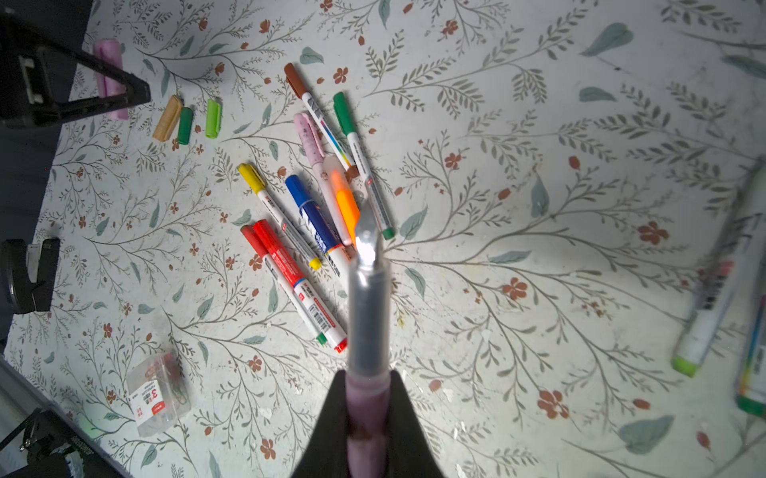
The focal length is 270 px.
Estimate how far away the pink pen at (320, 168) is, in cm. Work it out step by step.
Actual span ~ 13.4 cm
Endpoints: (300, 113), (348, 245)
Apparent span = sqrt((348 - 300)**2 + (245 - 113)**2) = 140 px
Distance = focal length * actual span / apparent span = 270 * 13.4 / 140 = 25.8 cm
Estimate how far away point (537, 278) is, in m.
0.20
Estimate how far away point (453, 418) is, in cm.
20.6
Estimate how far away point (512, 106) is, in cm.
21.3
